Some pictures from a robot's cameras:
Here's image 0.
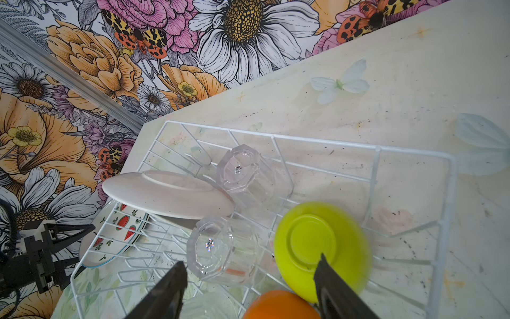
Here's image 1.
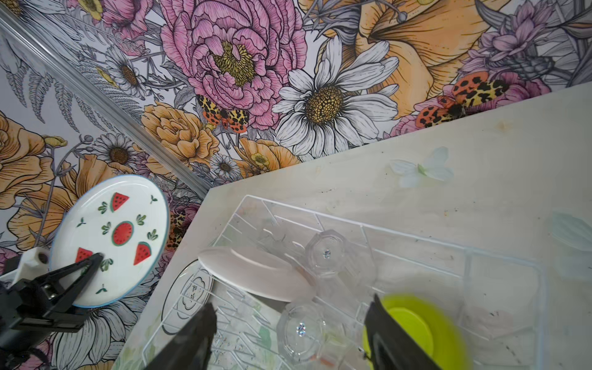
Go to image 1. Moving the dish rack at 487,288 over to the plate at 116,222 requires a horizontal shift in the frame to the left.
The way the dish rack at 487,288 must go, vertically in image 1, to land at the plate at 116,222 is up.
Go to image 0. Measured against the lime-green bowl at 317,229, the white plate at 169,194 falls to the left in the image.
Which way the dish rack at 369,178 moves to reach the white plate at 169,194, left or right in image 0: left.
